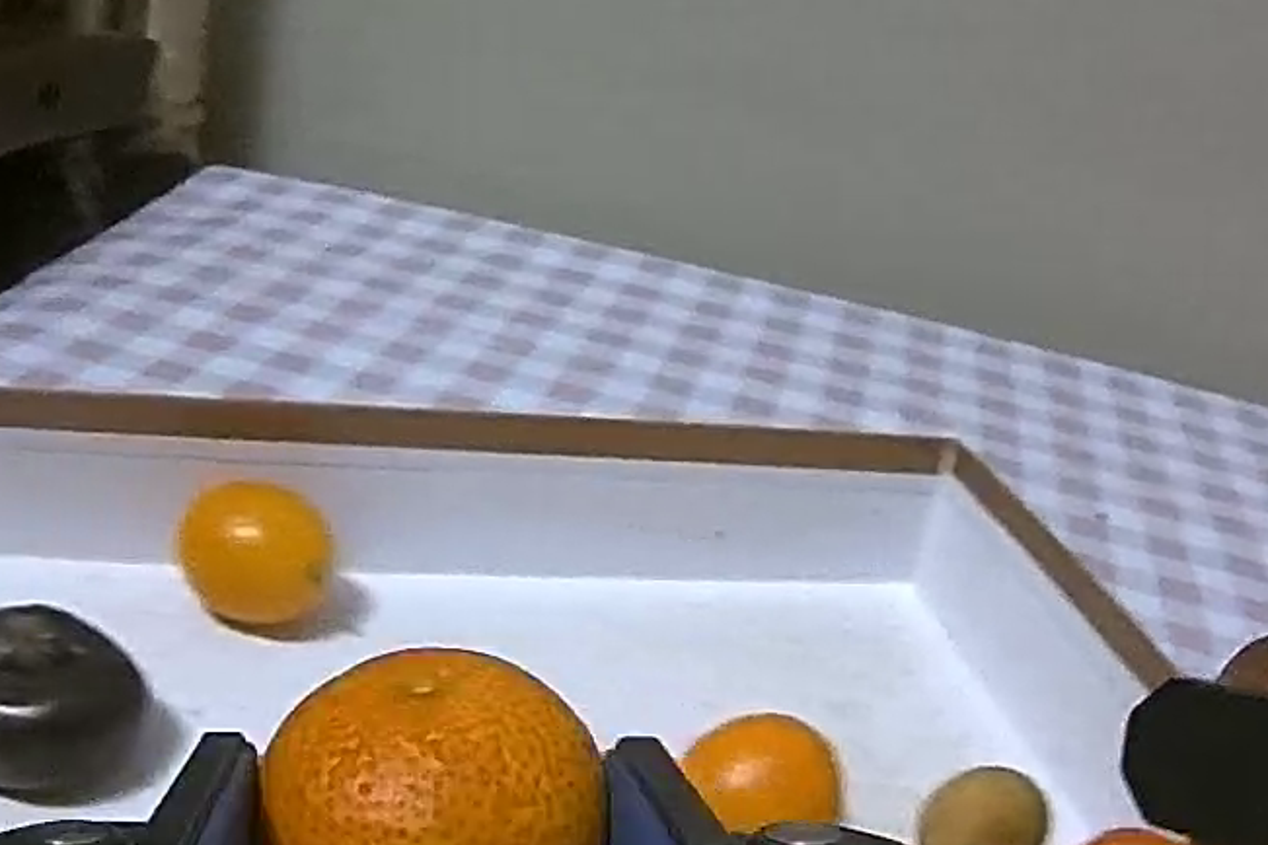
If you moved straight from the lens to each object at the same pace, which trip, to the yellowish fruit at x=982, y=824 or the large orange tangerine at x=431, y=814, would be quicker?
the large orange tangerine

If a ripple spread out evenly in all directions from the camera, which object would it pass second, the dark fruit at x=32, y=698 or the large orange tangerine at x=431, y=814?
the dark fruit

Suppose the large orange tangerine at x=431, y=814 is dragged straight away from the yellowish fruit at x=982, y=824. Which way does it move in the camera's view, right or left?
left

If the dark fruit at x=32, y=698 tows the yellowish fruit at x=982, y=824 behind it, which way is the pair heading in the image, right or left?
left

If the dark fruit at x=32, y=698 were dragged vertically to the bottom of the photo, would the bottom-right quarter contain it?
no

